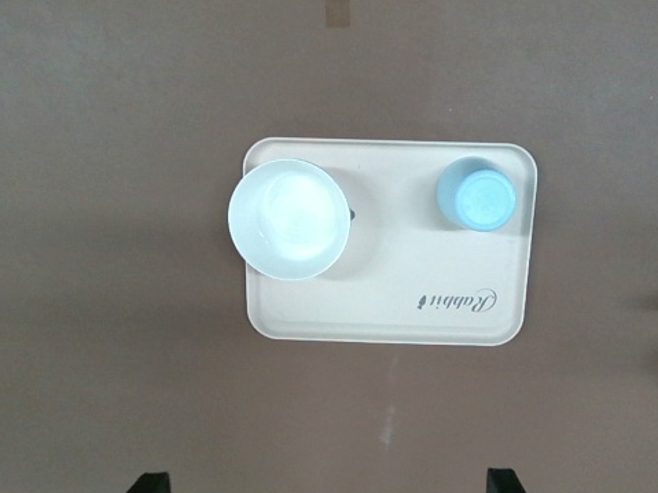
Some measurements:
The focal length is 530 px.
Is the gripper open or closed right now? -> The gripper is open, with its two tips far apart.
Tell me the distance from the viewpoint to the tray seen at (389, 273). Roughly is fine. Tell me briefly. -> Approximately 23 inches.
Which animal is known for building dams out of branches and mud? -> The beaver is known for building dams from branches and mud.
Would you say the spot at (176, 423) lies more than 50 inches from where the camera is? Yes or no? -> no
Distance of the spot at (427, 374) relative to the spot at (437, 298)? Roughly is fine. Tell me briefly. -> My estimate is 4 inches.
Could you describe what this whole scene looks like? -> A pale rectangular tray with rounded corners lies on a plain brownish surface, seen from above. A pale, round bowl-like dish rests at its left side and a light blue cup stands near its upper right corner. The tray has upside-down decorative lettering that reads "Rabbit", and two black tips show at the bottom of the view.
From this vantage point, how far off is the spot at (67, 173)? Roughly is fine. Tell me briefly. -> The depth is 24 inches.
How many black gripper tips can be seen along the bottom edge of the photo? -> Two black tips.
